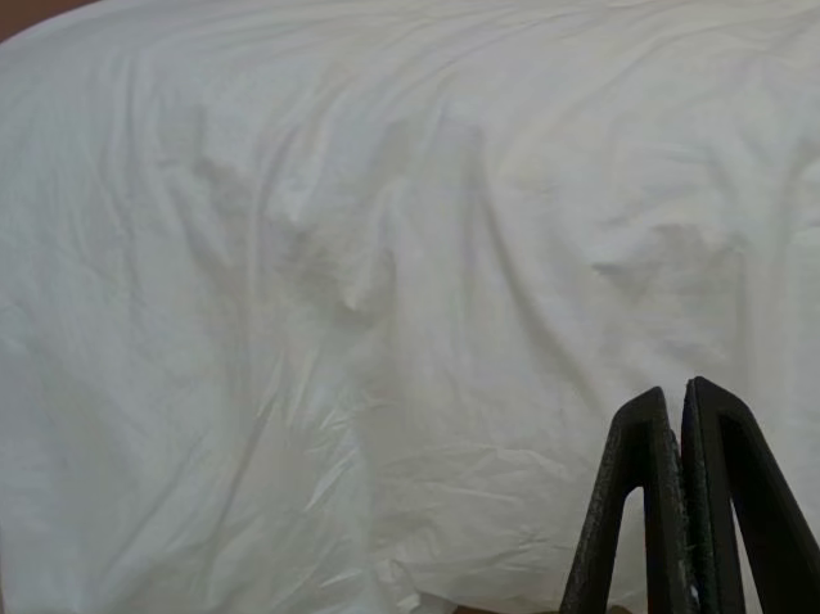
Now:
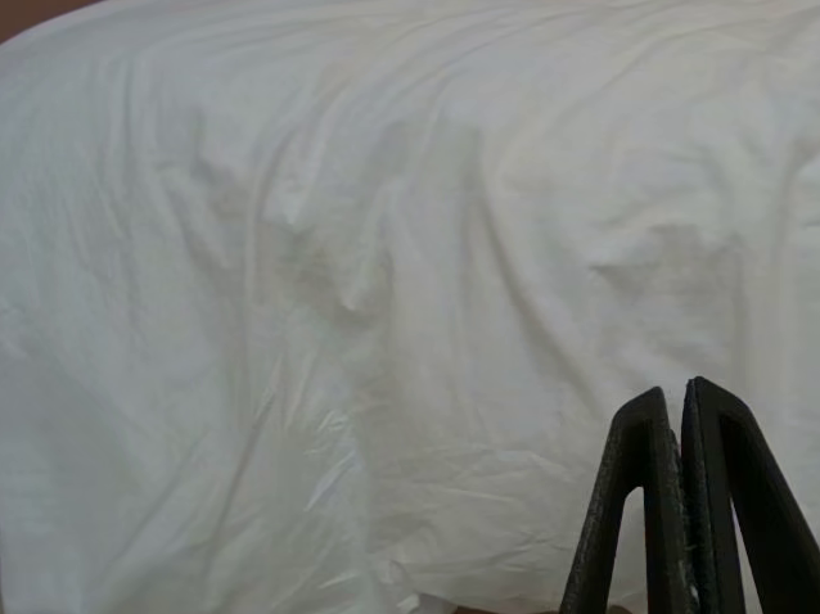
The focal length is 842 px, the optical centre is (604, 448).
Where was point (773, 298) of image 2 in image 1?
[775, 299]
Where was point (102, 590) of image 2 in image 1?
[102, 588]
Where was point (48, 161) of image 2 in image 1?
[50, 158]
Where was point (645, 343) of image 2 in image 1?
[647, 343]
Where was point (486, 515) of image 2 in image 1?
[487, 515]
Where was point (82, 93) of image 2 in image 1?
[85, 90]
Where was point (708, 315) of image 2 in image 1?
[711, 315]
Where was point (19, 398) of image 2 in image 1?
[20, 396]
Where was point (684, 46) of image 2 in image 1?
[687, 47]
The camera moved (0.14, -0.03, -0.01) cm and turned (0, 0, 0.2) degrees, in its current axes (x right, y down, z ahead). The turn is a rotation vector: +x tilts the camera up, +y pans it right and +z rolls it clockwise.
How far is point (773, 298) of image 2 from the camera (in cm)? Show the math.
In image 1: (775, 299)
Lens distortion: small
Without the rotation = (775, 299) rotated by (0, 0, -0.2) degrees = (774, 298)
Disparity in x = 774 - 773 = 1 px, too small to triangulate
Depth by eye: about 49.7 cm
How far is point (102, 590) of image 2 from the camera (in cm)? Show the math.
In image 1: (102, 588)
Lens distortion: small
Without the rotation = (102, 588) rotated by (0, 0, -0.2) degrees = (102, 590)
Disparity in x = 102 - 102 = 0 px, too small to triangulate
Depth by eye: about 62.3 cm
